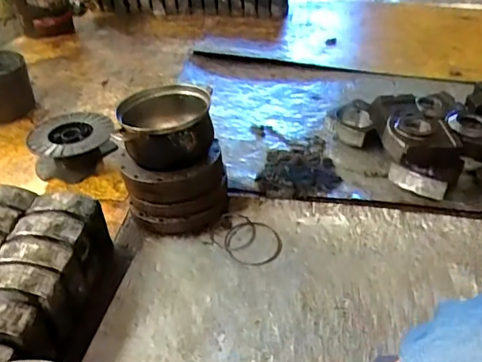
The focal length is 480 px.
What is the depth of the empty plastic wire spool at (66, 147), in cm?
148.2
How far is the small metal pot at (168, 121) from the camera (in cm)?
115.7
